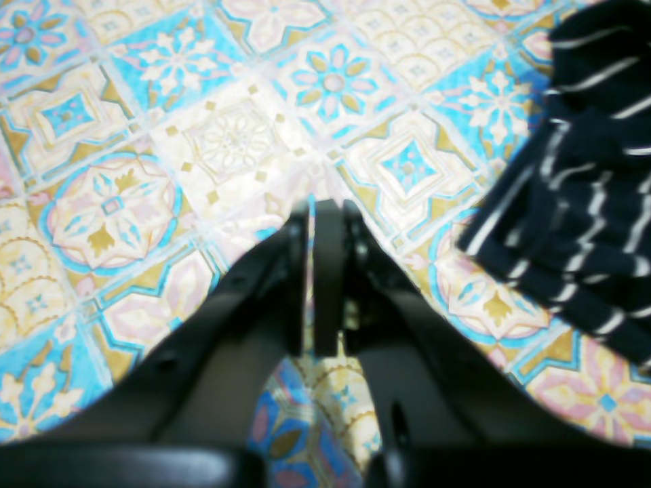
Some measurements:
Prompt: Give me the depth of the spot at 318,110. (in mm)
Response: 265 mm

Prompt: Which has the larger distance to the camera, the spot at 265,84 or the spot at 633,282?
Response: the spot at 265,84

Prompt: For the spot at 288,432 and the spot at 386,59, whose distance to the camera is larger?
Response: the spot at 386,59

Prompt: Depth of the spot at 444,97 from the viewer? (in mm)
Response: 269 mm

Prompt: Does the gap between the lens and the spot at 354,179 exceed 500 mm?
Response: no

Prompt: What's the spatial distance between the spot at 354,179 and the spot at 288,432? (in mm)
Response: 156 mm

